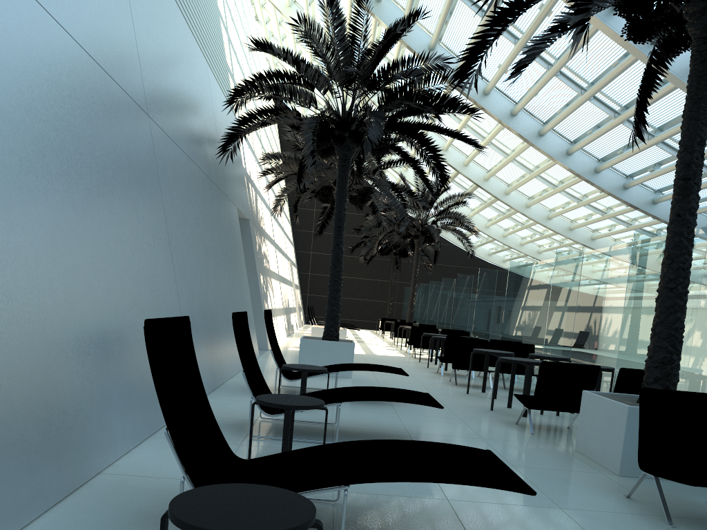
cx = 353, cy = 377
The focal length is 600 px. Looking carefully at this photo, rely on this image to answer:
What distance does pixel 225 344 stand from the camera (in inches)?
373

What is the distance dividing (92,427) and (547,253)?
28347mm

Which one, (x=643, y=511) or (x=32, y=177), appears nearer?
(x=32, y=177)

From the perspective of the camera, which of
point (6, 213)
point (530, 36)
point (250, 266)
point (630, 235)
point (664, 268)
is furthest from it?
point (630, 235)

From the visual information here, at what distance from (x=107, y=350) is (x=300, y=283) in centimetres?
3150

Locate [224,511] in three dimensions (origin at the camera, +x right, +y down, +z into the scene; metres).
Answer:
(-0.48, 0.50, 2.22)

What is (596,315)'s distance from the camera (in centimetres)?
1009

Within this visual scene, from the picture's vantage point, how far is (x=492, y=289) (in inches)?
651

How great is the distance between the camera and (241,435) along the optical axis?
224 inches

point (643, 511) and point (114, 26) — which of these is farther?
point (114, 26)

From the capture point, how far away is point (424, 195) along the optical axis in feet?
76.4

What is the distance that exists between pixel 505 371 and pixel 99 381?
29.3 ft

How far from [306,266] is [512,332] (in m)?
23.3

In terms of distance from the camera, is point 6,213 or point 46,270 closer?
point 6,213

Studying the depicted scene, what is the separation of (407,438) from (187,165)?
16.8 ft

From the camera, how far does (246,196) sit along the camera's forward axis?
15.0 metres

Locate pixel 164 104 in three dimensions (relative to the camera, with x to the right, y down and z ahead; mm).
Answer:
(-2372, -3424, 7562)

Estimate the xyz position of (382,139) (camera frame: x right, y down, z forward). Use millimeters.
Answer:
(519, -4207, 10640)

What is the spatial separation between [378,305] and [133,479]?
32.3m

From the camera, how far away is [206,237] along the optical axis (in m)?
9.09

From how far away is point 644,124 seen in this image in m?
7.63

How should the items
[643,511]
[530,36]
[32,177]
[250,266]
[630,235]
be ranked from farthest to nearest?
[630,235] → [250,266] → [530,36] → [643,511] → [32,177]

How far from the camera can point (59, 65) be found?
174 inches
